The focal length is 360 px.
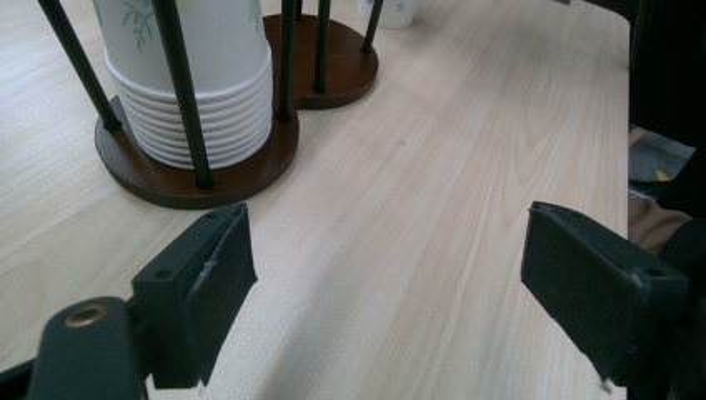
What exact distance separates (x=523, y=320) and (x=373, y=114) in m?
0.156

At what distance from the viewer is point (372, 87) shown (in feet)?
0.881

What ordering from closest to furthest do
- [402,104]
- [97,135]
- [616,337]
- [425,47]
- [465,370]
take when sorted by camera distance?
1. [616,337]
2. [465,370]
3. [97,135]
4. [402,104]
5. [425,47]

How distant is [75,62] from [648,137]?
183.2 centimetres

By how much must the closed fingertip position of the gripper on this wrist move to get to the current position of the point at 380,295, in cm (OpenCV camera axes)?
(0.3, 3.8, 5.7)

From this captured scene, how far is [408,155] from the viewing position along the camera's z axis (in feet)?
0.758

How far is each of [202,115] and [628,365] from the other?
163 mm

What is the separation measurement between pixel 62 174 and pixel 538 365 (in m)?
0.249

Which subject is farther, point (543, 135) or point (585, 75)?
point (585, 75)

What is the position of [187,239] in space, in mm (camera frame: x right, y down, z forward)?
(-36, 9, 79)

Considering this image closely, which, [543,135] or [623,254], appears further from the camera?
[543,135]

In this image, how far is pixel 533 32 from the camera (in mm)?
374

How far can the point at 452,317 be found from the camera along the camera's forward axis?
0.560 ft

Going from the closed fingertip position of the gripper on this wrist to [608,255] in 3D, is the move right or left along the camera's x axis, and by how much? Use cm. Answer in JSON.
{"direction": "right", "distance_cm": 4.0}

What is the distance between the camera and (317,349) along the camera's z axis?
5.98 inches

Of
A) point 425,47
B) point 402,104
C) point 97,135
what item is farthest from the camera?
point 425,47

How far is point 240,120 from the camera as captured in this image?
0.560 feet

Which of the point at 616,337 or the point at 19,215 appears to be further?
the point at 19,215

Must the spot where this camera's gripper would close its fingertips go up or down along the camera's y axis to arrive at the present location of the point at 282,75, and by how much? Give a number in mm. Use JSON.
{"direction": "up", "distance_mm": 73}

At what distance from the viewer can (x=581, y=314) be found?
77 millimetres

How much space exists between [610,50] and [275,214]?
0.400 metres

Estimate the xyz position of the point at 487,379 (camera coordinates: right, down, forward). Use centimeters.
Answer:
(5.8, 7.8, 15.6)

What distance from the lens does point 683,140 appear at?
1.232 metres

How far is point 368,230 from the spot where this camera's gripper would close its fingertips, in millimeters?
79

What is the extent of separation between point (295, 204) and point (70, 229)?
0.104 meters

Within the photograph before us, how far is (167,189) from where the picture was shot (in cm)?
17.4

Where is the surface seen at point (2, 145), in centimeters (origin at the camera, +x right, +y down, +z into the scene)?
(-18.2, -2.8, 18.7)
